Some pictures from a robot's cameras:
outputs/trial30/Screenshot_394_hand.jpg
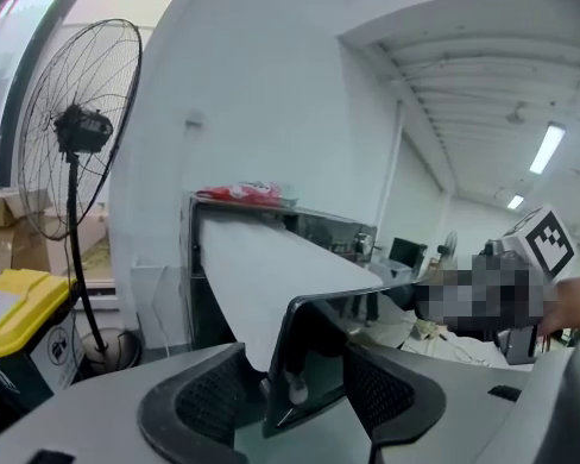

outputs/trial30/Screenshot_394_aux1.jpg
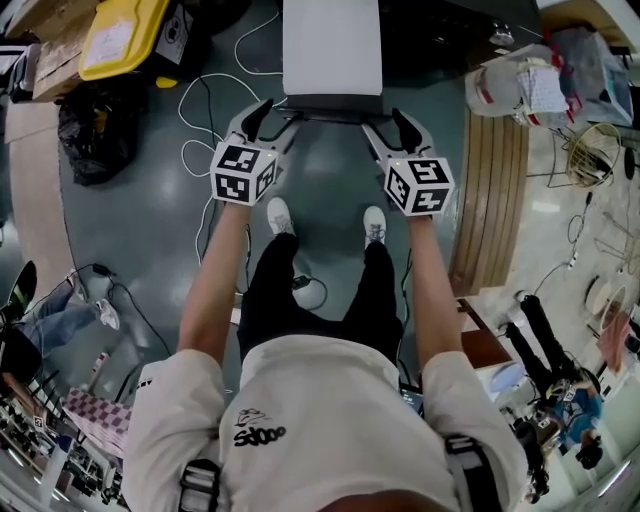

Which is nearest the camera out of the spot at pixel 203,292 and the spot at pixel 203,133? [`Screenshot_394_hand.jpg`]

The spot at pixel 203,292

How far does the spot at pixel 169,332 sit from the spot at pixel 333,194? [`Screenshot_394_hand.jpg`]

~153 centimeters

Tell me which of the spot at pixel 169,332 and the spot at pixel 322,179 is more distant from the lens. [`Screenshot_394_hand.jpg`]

The spot at pixel 322,179

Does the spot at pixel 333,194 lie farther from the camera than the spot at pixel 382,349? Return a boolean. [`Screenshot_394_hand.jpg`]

True

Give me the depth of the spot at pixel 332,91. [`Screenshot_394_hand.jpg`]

~125 centimeters

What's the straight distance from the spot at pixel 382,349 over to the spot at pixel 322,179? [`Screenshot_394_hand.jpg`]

~144 centimeters

